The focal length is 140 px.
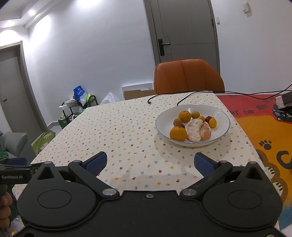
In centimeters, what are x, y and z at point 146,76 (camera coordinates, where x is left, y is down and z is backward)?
(4.9, -60.7, -182.9)

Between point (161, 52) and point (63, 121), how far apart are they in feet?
6.363

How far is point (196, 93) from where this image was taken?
636 millimetres

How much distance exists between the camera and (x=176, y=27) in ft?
4.769

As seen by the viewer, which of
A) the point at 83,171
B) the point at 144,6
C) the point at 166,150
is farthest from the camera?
the point at 144,6

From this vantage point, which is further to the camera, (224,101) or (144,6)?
(144,6)

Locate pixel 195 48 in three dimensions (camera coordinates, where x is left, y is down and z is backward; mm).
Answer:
(-602, -958, -1558)

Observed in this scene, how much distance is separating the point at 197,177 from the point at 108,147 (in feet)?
0.836

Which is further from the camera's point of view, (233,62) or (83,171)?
(233,62)

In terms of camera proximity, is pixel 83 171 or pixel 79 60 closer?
pixel 83 171

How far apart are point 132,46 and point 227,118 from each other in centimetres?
170.2

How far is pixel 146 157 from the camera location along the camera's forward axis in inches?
12.45

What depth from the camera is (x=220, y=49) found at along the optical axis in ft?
4.744

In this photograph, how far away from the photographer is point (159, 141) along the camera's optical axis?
0.366 m

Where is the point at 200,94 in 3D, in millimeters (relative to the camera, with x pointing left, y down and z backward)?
(-245, -129, -628)

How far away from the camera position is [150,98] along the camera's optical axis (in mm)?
676

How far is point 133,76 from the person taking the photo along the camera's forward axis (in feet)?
6.039

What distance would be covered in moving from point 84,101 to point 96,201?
6.886ft

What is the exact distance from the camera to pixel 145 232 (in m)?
0.035

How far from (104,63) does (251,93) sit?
6.079 ft

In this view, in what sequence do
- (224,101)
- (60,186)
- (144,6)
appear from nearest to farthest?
(60,186) → (224,101) → (144,6)

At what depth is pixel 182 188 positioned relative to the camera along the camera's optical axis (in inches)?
9.00

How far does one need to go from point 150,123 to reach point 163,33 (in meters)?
1.564
